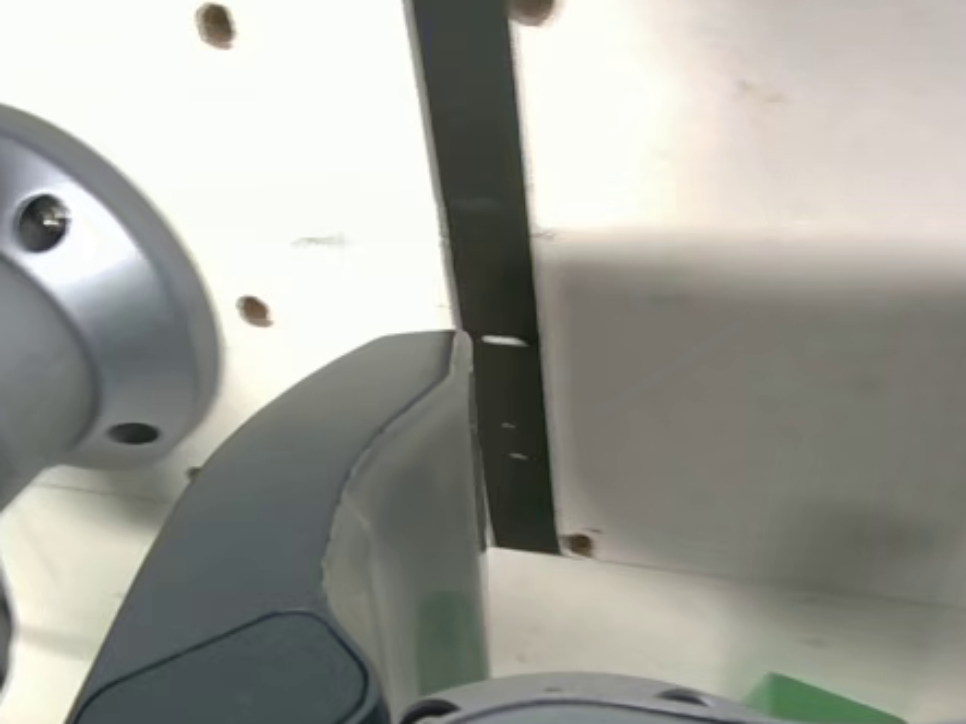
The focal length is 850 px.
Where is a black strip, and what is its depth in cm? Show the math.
Location: (487, 221)
Edges: (444, 252), (531, 244)
Size in pixels = √((531 − 444)² + (252 − 244)²) = 87 px
Real size ≈ 1.9 cm
Distance = focal length × real size / size in pixels = 850 × 1.9 / 87 = 18.6 cm
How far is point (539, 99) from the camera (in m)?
0.159
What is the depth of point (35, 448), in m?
0.195
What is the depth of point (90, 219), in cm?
19.1
